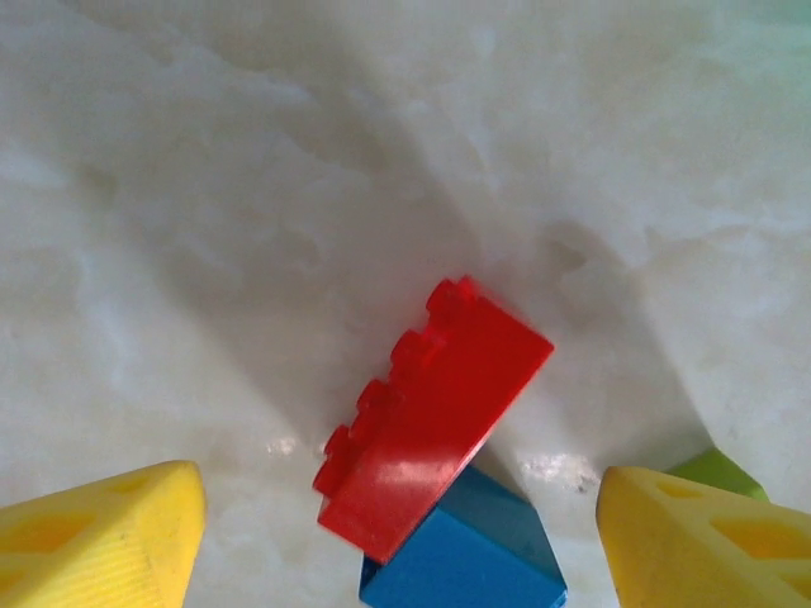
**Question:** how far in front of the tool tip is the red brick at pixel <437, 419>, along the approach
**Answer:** 0.015 m

